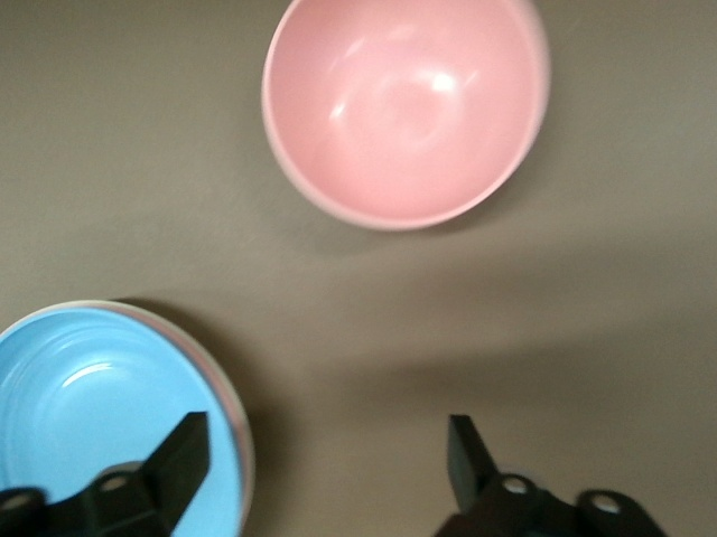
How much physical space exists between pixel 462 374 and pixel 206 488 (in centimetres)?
17.2

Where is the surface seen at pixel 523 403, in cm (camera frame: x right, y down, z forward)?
(10.2, 8.3, 27.0)

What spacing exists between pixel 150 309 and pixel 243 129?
0.136 m

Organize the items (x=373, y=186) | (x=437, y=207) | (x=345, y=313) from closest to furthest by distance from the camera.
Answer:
1. (x=437, y=207)
2. (x=373, y=186)
3. (x=345, y=313)

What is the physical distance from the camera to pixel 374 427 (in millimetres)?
281

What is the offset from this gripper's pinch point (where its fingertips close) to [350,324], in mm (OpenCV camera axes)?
(4, -25, 115)

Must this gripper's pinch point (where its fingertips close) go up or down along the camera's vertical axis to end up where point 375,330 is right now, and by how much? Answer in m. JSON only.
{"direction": "up", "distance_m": 0.021}

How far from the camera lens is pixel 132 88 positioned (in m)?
0.284

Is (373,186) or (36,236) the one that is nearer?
(373,186)

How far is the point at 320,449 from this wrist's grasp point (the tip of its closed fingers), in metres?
0.137

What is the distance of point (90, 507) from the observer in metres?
0.099

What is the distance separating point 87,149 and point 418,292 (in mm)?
241

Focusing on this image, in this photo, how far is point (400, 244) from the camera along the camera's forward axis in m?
0.272

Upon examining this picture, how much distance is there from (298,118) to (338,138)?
1.07 inches

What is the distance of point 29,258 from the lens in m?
0.299

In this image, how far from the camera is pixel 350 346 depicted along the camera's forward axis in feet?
0.917

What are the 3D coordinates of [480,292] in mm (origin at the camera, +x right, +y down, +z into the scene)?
(74, 14, 269)

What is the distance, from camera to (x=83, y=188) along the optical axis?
0.958 feet

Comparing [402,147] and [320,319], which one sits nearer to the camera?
[402,147]

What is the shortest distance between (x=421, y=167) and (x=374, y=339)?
111 millimetres

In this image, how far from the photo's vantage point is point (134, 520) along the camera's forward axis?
0.089 meters

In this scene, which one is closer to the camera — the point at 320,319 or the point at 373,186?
the point at 373,186

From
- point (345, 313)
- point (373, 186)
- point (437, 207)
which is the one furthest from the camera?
point (345, 313)

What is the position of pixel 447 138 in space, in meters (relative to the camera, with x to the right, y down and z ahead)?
(0.050, -0.077, 0.251)

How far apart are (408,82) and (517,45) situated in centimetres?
6.4

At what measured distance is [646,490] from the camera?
0.263 metres

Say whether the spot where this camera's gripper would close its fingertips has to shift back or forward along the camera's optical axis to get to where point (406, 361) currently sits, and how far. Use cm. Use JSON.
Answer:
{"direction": "forward", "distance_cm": 11.3}
